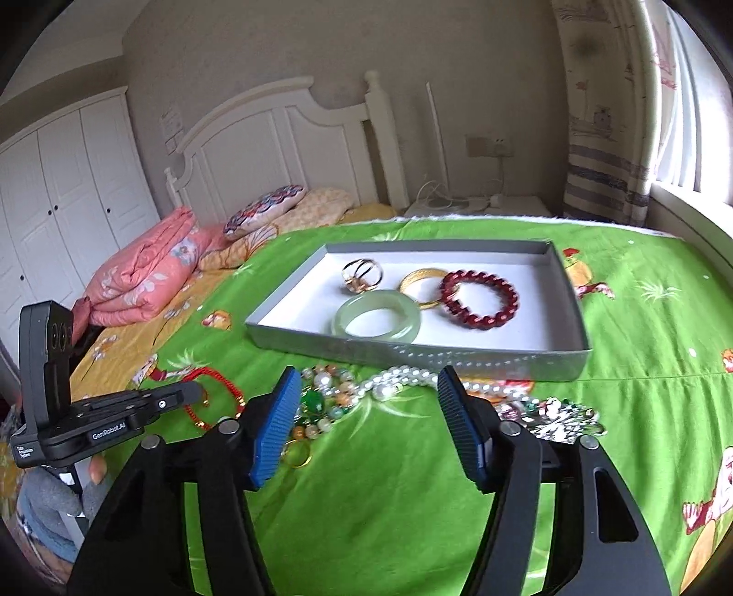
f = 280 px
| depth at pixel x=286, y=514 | 131 millimeters |
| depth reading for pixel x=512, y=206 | 823 millimeters |
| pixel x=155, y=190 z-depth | 1613 millimeters |
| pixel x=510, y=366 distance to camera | 168 millimeters |
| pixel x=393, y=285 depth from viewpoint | 307 millimeters |
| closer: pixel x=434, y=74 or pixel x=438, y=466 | Pixel x=438, y=466 |
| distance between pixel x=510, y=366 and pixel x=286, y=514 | 172 millimeters |
